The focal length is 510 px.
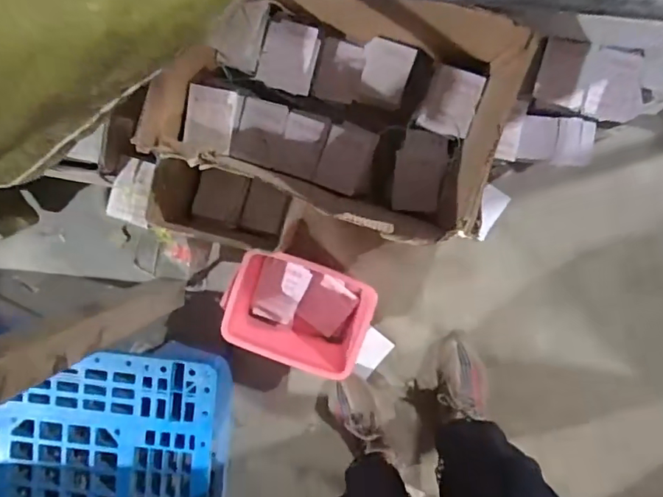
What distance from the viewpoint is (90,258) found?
115.9 cm

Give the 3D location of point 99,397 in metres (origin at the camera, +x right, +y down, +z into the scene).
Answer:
(-0.440, 0.282, 0.972)

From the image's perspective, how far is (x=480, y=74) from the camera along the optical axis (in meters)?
0.879

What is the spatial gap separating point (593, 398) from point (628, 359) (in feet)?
0.346

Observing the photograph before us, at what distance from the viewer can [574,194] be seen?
0.978 metres

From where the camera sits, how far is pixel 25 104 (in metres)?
0.177

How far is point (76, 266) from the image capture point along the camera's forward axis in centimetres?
117.3

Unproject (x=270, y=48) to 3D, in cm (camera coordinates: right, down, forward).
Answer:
(-11.2, -36.8, 92.7)

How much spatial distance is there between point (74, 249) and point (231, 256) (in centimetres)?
36.7

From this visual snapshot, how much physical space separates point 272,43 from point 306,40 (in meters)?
0.061

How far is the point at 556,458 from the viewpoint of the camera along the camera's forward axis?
1048 millimetres

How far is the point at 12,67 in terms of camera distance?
16.0 cm

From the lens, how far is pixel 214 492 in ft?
3.558

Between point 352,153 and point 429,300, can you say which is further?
point 429,300

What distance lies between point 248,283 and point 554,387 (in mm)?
651

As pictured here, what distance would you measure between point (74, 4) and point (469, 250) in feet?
3.036

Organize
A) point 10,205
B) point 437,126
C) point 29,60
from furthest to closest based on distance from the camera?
point 10,205 → point 437,126 → point 29,60

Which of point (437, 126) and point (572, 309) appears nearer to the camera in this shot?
point (437, 126)

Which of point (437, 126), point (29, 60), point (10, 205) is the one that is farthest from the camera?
point (10, 205)

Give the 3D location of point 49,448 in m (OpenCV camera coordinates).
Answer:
(-0.541, 0.384, 0.989)

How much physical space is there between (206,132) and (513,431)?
0.832 meters

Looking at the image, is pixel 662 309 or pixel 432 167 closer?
pixel 432 167

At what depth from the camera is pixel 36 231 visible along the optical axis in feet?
3.587
